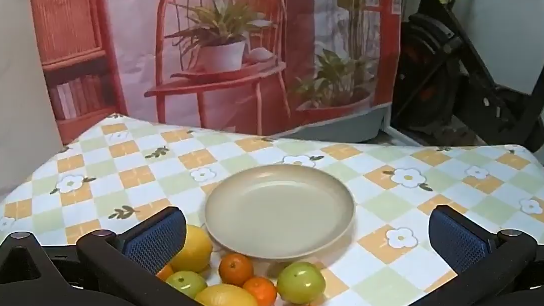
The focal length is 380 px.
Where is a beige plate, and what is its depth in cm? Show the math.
Pixel: (275, 210)
Edges: (204, 212), (354, 212)
Apparent span = 354 - 204 = 150 px
Real span ≈ 19.6 cm
Distance = focal length × real span / apparent span = 380 × 19.6 / 150 = 49.7 cm
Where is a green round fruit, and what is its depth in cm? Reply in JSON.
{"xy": [300, 283], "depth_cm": 34.9}
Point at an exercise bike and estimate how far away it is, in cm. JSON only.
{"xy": [443, 84], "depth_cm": 141.9}
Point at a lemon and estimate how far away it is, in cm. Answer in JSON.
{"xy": [194, 256], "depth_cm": 37.6}
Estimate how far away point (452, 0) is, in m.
1.314
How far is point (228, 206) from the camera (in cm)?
50.5
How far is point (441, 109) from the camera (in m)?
1.470
